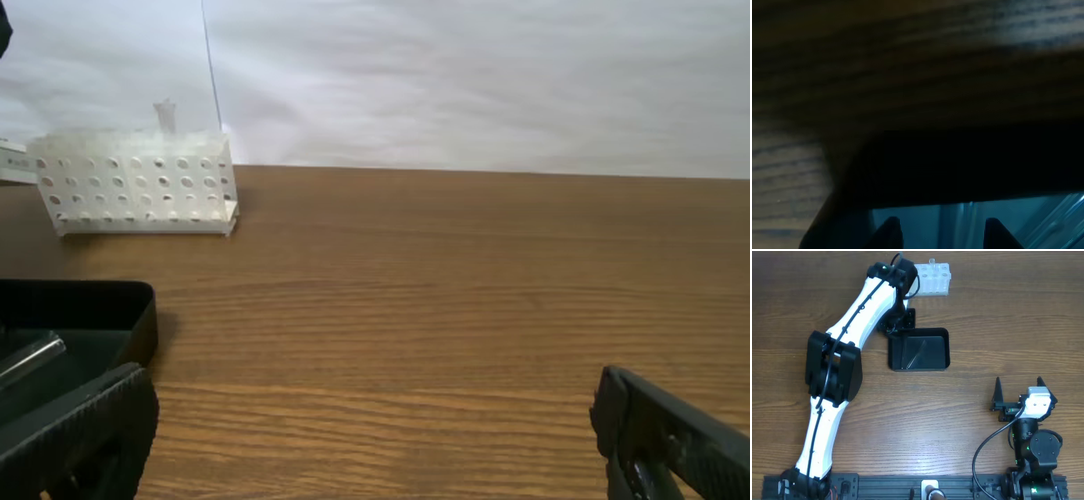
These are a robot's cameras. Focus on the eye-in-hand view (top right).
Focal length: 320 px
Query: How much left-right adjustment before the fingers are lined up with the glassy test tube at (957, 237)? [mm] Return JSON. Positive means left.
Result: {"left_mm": -6}
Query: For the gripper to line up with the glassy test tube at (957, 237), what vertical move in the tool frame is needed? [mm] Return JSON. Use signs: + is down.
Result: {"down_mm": 34}
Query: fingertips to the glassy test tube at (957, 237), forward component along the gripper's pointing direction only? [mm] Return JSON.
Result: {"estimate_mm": 32}
